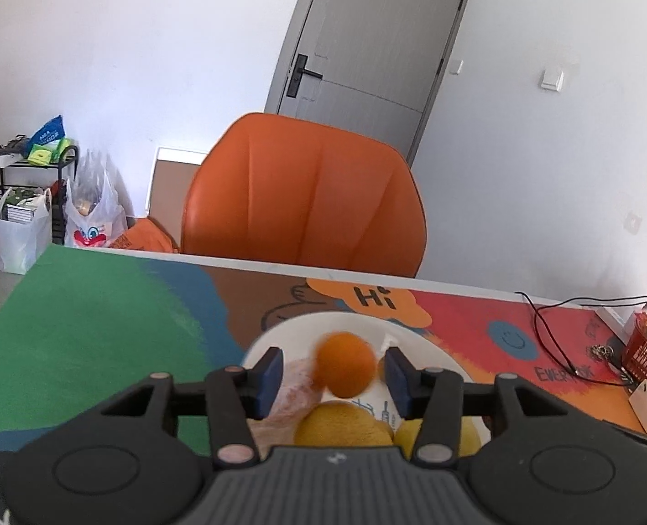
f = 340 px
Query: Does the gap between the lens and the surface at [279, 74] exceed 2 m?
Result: nope
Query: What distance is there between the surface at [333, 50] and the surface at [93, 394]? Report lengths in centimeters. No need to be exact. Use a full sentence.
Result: The distance from the surface at [333, 50] to the surface at [93, 394] is 176 cm.
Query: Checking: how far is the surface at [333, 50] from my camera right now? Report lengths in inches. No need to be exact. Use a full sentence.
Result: The camera is separated from the surface at [333, 50] by 58 in.
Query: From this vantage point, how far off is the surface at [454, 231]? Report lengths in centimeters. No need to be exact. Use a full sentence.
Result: Relative to the camera, the surface at [454, 231] sits at a depth of 145 cm.
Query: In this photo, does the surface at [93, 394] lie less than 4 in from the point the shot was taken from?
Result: nope
